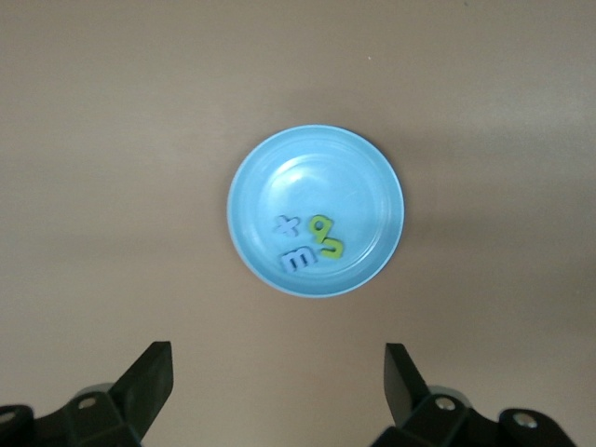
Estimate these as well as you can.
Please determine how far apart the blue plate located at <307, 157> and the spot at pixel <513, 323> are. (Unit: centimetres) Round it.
about 33cm
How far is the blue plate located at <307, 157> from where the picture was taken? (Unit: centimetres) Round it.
about 41cm
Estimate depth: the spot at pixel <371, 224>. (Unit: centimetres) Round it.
about 43cm
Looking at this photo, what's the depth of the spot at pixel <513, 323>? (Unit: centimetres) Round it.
about 45cm
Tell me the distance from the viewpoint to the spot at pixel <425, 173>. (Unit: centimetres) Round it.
about 42cm
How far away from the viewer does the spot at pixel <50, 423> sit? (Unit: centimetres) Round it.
about 10cm
